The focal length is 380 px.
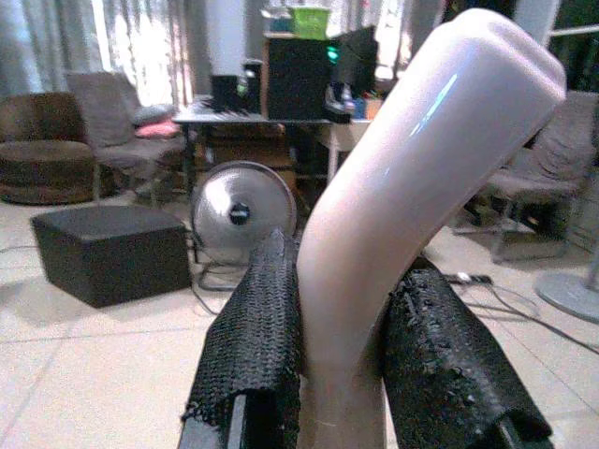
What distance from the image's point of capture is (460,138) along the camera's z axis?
6.2cm

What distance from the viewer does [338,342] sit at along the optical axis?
7.1cm

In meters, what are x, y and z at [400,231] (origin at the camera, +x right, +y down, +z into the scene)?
(0.017, 0.002, 0.065)

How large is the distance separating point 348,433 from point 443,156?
62 mm

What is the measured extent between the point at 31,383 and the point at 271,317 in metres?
1.322

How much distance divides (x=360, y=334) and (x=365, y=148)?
34mm

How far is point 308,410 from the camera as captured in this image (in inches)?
3.16

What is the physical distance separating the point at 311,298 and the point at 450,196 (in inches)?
1.21

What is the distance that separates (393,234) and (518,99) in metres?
0.030

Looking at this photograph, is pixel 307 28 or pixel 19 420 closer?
pixel 19 420

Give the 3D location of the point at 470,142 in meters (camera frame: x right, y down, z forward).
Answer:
(0.028, -0.013, 0.063)

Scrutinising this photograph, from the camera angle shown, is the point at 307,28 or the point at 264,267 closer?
the point at 264,267

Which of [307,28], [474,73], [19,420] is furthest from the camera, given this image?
[307,28]

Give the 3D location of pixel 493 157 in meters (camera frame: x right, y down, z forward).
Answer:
(0.032, -0.011, 0.064)

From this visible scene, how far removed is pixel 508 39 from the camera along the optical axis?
2.45 inches

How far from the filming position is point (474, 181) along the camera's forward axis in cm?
6.6

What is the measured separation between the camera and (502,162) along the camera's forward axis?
6.6 centimetres

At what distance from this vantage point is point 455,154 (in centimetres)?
6.3

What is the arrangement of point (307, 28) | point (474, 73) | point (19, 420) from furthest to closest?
point (307, 28) → point (19, 420) → point (474, 73)

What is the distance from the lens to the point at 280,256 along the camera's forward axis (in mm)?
78

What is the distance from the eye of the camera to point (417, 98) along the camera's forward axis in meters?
0.065

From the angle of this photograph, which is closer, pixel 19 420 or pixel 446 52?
pixel 446 52
